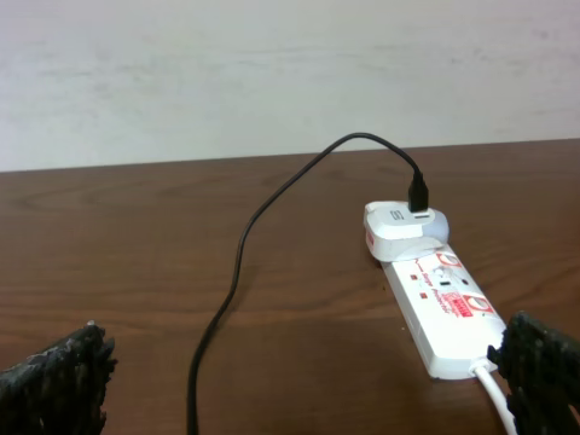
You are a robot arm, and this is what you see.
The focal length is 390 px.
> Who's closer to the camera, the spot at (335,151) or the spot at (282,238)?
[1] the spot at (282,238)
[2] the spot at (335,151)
[1] the spot at (282,238)
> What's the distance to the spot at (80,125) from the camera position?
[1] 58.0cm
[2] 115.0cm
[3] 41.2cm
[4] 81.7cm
[1] 58.0cm
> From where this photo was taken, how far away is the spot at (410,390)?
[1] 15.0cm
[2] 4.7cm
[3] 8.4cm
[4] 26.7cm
[4] 26.7cm
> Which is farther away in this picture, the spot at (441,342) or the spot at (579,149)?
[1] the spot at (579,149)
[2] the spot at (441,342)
[1] the spot at (579,149)
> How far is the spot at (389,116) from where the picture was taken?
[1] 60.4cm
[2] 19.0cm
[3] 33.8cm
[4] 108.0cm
[1] 60.4cm
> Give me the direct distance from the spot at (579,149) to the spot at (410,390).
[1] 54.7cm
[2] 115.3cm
[1] 54.7cm
